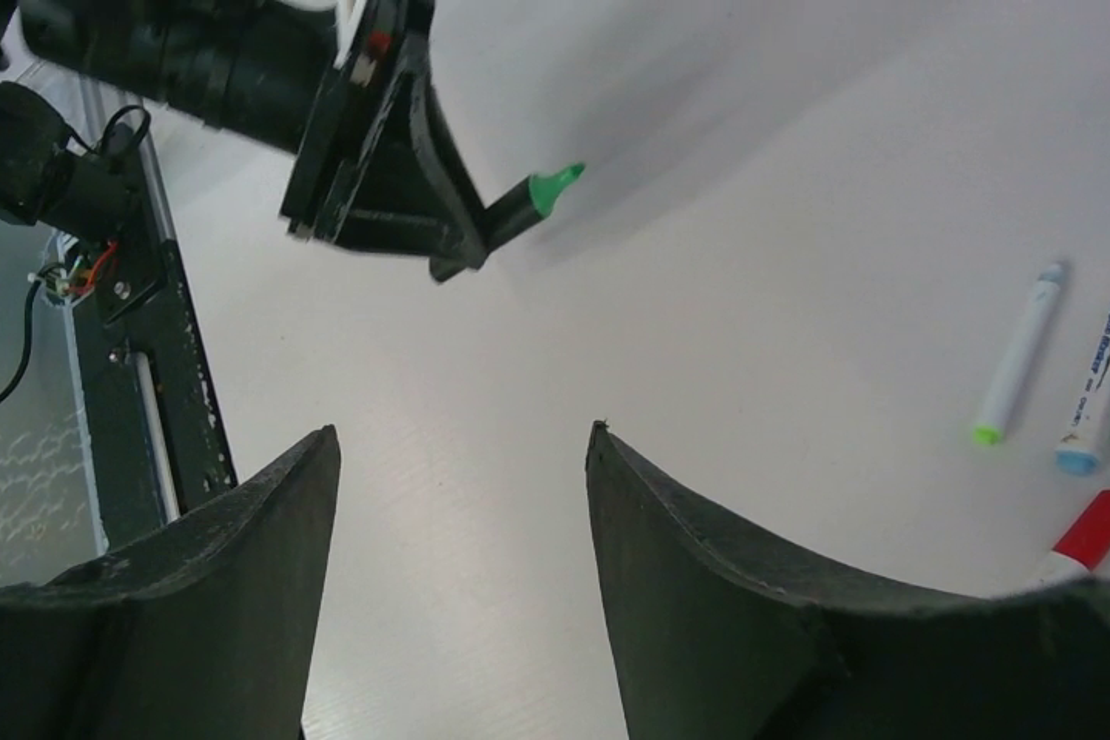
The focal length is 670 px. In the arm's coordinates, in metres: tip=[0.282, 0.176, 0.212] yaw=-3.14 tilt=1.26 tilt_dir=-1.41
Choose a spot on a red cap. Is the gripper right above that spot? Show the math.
Red cap: pixel (1087, 540)
Spot straight below the gripper: (643, 526)
Offset right in the image ≈ 0.164 m
Offset up in the image ≈ -0.013 m
Image right, in the arm's axes = (cos(yaw), sin(yaw)) = (cos(-3.14), sin(-3.14)) = (-1.000, -0.002)
Image up, in the arm's axes = (-sin(yaw), cos(yaw)) = (0.002, -1.000)
Move = offset right × image right + offset up × image up = 0.164 × (-1.000, -0.002) + (-0.013) × (0.002, -1.000) = (-0.164, 0.013) m
New position = tip + move = (0.282, 0.176) + (-0.164, 0.013) = (0.118, 0.189) m
Distance to move = √((-0.164)² + 0.013²) = 0.165 m
Lined up (within 0.02 m)? 0.165 ≥ 0.02, so no
